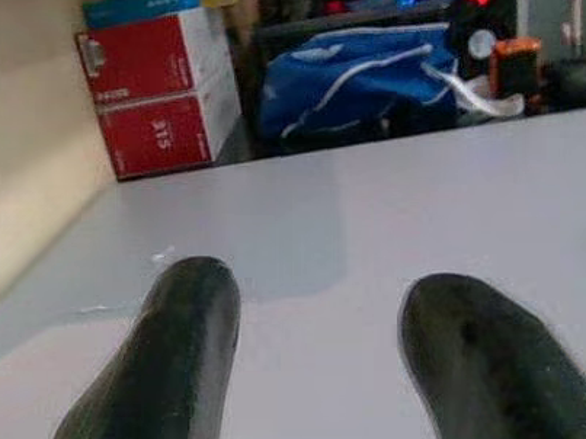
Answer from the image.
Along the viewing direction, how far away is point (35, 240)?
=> About 25.4 inches.
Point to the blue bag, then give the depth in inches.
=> (375, 70), 33.2 inches
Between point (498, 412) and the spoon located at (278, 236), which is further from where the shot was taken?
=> Spoon not visible.
